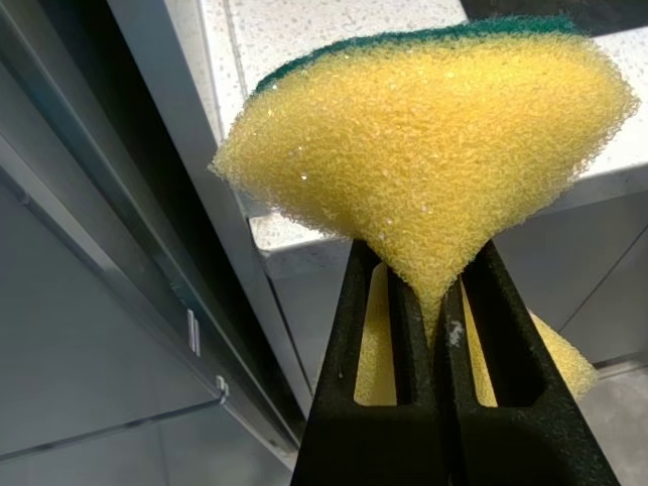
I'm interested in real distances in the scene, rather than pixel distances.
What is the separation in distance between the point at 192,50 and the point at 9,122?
9.8cm

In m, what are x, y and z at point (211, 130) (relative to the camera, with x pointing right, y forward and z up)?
(-0.048, 0.285, 0.048)

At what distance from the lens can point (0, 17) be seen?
18.4 cm

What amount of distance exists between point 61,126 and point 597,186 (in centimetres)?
28.9

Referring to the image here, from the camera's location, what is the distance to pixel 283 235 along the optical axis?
0.36 metres

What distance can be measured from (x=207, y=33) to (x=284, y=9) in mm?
82

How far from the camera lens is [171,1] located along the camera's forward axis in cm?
23.9

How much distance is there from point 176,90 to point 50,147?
0.05 meters

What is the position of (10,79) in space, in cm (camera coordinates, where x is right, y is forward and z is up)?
(-9.3, 20.0, 4.9)

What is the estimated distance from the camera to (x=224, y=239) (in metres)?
0.36

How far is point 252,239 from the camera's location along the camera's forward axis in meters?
0.37

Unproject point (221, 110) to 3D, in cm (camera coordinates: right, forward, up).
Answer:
(-5.2, 34.1, 6.8)

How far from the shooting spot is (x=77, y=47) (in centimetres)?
23.8

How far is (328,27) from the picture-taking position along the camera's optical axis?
41.7 cm

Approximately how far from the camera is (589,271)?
598 millimetres

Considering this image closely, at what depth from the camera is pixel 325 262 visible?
384 mm
